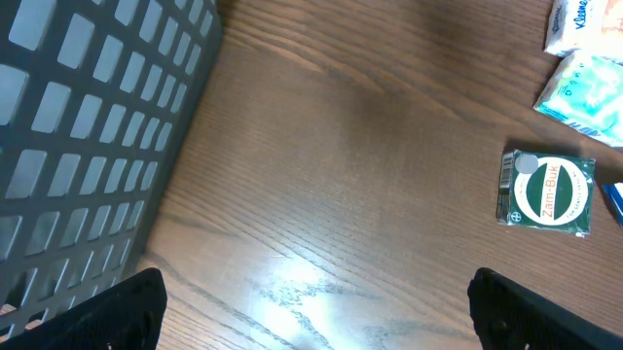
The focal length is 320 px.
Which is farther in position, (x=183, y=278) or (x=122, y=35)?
(x=183, y=278)

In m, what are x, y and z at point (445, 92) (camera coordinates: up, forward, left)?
(0.078, 0.294, -0.123)

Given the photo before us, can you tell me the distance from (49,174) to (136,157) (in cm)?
7.7

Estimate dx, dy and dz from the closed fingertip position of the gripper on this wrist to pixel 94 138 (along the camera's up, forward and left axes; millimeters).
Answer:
(57, 96, 133)

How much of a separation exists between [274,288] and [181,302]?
9.9 centimetres

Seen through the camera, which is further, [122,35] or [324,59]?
[324,59]

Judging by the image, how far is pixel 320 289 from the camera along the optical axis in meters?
0.300

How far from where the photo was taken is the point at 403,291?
11.40 inches

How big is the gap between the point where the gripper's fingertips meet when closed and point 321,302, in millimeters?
222

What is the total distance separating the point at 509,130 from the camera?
0.285 meters

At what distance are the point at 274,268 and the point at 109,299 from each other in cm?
24.4

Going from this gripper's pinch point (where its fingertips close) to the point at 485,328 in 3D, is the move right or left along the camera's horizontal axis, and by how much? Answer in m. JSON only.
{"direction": "right", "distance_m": 0.049}

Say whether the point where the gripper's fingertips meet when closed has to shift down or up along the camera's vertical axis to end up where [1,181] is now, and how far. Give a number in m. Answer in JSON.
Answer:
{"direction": "up", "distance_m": 0.031}

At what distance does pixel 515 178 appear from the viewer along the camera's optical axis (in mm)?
260

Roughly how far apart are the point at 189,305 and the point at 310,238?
14.1 cm

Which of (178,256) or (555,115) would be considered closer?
(555,115)

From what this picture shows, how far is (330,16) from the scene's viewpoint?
31.3 centimetres

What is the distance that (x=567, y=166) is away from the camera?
0.833 ft

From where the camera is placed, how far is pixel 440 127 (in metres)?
0.293

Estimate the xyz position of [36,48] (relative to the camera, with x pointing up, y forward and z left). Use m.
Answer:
(0.057, 0.140, 0.124)

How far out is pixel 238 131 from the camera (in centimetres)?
31.9

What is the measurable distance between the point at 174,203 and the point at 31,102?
18.9 cm

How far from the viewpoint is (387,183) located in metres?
0.297

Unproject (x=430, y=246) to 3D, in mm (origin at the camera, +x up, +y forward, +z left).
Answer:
(-65, 289, -107)

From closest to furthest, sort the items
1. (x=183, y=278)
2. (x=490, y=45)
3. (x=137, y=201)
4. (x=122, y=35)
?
(x=122, y=35), (x=137, y=201), (x=490, y=45), (x=183, y=278)

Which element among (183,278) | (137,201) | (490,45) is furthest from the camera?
(183,278)

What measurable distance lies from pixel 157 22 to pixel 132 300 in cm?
19.6
